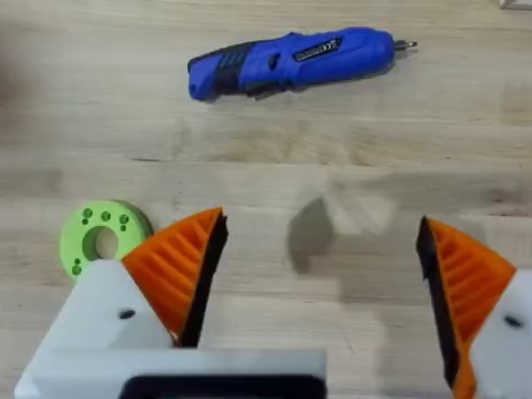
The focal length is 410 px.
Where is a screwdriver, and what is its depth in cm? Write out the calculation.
Location: (288, 61)
Endpoints: (188, 80), (406, 41)
Size in the image = sqrt((406 - 188)^2 + (80 - 41)^2) = 221 px
Real size ≈ 22.4 cm
Distance = focal length * real size / size in the image = 410 * 22.4 / 221 = 41.6 cm
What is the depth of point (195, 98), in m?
0.411
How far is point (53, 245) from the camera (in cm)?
42.9
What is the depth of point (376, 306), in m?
0.406
